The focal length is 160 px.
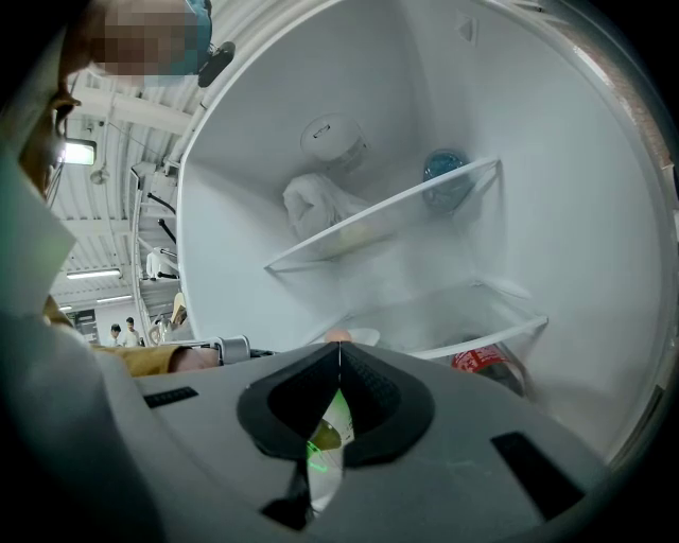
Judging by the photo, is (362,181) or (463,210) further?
(362,181)

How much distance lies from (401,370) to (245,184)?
40.9 centimetres

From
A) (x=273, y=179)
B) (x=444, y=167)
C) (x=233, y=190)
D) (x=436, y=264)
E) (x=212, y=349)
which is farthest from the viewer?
(x=436, y=264)

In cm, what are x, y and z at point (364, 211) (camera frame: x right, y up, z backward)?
(3.1, 7.5, -20.1)

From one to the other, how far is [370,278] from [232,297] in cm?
38.1

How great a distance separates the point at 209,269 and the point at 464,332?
56.1 cm

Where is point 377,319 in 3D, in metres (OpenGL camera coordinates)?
(0.116, -0.161, -0.488)

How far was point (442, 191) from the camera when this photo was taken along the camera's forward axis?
0.225 metres

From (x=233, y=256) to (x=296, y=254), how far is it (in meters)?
0.112

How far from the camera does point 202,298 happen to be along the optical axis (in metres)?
0.187

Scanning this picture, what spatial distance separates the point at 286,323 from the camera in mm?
309

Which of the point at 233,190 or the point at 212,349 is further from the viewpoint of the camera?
the point at 233,190

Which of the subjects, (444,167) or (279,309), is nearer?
(444,167)

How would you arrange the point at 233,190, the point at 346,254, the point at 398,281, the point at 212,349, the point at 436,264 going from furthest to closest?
1. the point at 346,254
2. the point at 398,281
3. the point at 436,264
4. the point at 233,190
5. the point at 212,349

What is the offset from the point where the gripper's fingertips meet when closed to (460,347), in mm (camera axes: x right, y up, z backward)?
(149, -39, -45)

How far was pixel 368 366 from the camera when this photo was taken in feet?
0.254

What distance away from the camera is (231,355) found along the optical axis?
12.3 centimetres

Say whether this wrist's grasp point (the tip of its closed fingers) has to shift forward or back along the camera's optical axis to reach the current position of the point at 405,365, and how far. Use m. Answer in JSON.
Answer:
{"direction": "back", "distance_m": 0.030}

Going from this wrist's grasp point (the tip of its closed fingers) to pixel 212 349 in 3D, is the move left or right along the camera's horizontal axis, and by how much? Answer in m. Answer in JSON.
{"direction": "left", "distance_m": 0.113}

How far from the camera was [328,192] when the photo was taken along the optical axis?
1.150 feet

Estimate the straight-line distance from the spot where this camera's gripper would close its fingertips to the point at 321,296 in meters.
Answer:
0.338

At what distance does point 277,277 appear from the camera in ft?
1.065

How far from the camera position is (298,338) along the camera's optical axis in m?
0.320

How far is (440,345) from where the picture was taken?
0.381 m

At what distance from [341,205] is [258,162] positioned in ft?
0.691

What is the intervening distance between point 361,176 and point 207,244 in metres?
0.410

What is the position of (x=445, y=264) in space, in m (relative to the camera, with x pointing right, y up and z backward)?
(0.288, 0.012, -0.398)
